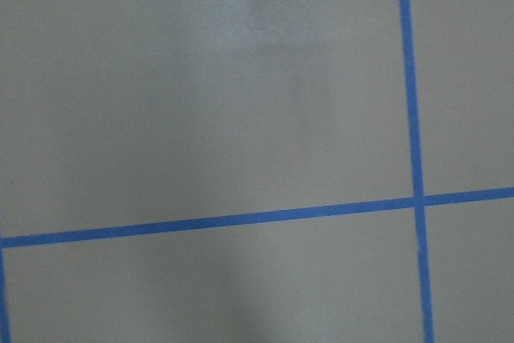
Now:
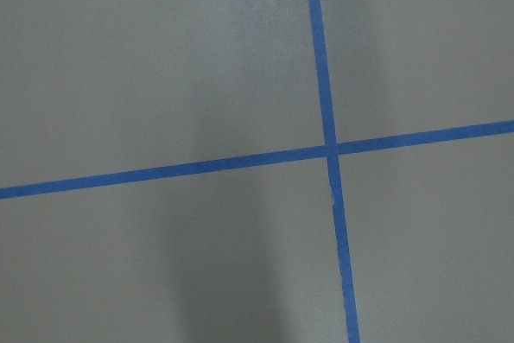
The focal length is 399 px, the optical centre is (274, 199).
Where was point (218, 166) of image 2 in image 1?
[315, 212]
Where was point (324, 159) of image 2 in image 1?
[412, 209]
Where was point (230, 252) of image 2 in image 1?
[323, 292]
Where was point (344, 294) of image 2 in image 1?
[424, 328]
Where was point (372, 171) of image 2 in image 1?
[453, 221]
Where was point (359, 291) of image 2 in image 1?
[438, 326]
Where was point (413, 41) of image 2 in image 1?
[491, 107]
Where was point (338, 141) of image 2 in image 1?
[426, 193]
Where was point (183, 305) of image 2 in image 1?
[278, 340]
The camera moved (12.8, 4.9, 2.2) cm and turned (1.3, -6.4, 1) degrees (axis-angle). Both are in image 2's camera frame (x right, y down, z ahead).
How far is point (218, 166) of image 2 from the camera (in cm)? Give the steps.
Match in image 1: (315, 212)
Lens distortion: small
With the camera's turn undone = (315, 212) rotated by (-1.3, 6.4, -1) degrees = (361, 220)
Disparity in x = 361 - 218 = 143 px
Pixels from centre = 361 - 274 = 87 px
Depth = (focal length · move right - pixels from centre · move ahead) / disparity = (399 · 12.8 - 87 · 2.2) / 143 = (5107.2 - 191.4) / 143 = 4915.8 / 143 = 34.4 cm
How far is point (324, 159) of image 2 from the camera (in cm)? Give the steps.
Match in image 1: (412, 209)
Lens distortion: small
With the camera's turn undone = (412, 209) rotated by (-1.3, 6.4, -1) degrees = (465, 216)
Disparity in x = 465 - 324 = 141 px
Pixels from centre = 465 - 274 = 191 px
Depth = (focal length · move right - pixels from centre · move ahead) / disparity = (399 · 12.8 - 191 · 2.2) / 141 = (5107.2 - 420.2) / 141 = 4687 / 141 = 33.2 cm
